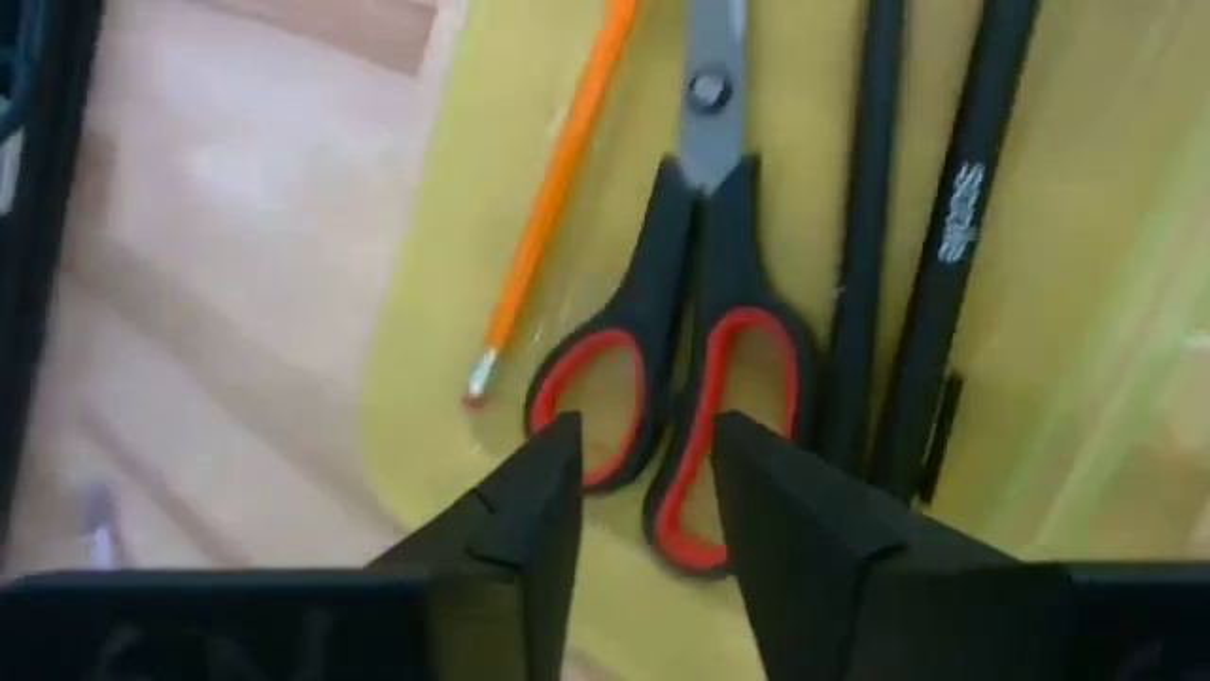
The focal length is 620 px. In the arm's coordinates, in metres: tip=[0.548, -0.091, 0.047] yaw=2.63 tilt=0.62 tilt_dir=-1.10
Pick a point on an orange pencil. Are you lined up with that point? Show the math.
Orange pencil: at (558, 190)
Going straight down, the gripper lands at: (742, 412)
Error right in the picture ~ -0.051 m
Error up in the picture ~ 0.058 m
Picture right, in the arm's axes = (cos(yaw), sin(yaw)) = (cos(2.63), sin(2.63)) = (-0.872, 0.490)
Picture up, in the arm's axes = (-sin(yaw), cos(yaw)) = (-0.490, -0.872)
Move = error right * picture right + error up * picture up = -0.051 * (-0.872, 0.490) + 0.058 * (-0.490, -0.872) = (0.016, -0.076) m
New position = tip + move = (0.548, -0.091) + (0.016, -0.076) = (0.564, -0.167) m
Distance to move = sqrt(0.016**2 + (-0.076)**2) = 0.078 m
Lined up (within 0.02 m)? 0.078 >= 0.02, so no
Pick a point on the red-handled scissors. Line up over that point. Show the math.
Red-handled scissors: at (691, 360)
Going straight down, the gripper lands at: (742, 412)
Error right in the picture ~ -0.010 m
Error up in the picture ~ 0.012 m
Picture right, in the arm's axes = (cos(yaw), sin(yaw)) = (cos(2.63), sin(2.63)) = (-0.872, 0.490)
Picture up, in the arm's axes = (-sin(yaw), cos(yaw)) = (-0.490, -0.872)
Move = error right * picture right + error up * picture up = -0.010 * (-0.872, 0.490) + 0.012 * (-0.490, -0.872) = (0.003, -0.015) m
New position = tip + move = (0.548, -0.091) + (0.003, -0.015) = (0.551, -0.106) m
Distance to move = sqrt(0.003**2 + (-0.015)**2) = 0.015 m
Lined up before the move (within 0.02 m)? 0.015 < 0.02, so yes
